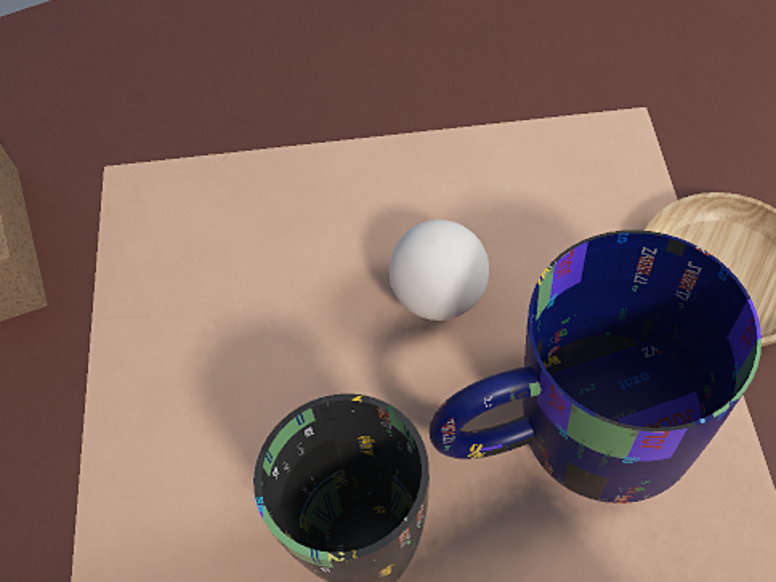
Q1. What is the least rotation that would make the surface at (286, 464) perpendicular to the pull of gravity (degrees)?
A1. 86

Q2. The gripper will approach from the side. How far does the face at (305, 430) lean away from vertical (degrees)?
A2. 3

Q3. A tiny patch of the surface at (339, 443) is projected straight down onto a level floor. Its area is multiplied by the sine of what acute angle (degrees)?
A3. 5

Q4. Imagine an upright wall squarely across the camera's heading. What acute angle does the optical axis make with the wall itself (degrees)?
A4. 32

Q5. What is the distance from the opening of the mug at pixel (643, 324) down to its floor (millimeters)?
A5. 66

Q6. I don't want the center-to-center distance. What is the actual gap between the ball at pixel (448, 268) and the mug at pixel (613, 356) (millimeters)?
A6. 31

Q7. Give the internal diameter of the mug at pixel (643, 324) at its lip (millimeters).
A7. 71

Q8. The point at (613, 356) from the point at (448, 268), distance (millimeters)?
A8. 75

